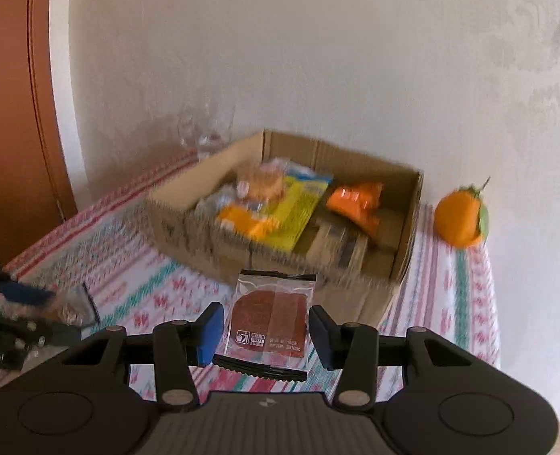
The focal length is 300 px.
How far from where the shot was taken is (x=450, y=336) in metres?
0.251

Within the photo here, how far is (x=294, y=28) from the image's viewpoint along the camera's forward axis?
40.7 centimetres

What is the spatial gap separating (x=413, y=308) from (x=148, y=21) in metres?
0.721

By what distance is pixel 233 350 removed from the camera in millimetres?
126

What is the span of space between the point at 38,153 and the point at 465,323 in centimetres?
107.2

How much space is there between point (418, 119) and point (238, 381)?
419 mm

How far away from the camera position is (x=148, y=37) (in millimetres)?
522

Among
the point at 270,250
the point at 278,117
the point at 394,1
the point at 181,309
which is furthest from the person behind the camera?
the point at 278,117

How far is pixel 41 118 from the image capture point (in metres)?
0.638

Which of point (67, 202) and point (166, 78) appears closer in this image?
point (166, 78)

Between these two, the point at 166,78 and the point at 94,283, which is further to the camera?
the point at 166,78

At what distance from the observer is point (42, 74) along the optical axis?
0.580 m

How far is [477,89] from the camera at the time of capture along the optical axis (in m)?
0.330

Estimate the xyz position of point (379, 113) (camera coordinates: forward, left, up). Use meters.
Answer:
(0.423, -0.154, 0.177)

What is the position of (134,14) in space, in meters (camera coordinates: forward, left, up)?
(0.501, 0.327, 0.502)

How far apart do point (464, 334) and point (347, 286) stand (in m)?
0.162

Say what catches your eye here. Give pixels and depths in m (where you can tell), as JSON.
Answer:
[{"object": "brown door", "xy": [0, 98]}, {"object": "open cardboard box", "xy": [357, 299], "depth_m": 0.215}, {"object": "red-brown slice", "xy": [271, 319], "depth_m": 0.134}, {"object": "orange fruit", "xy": [462, 219], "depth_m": 0.347}]

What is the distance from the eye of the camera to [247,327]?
132 mm
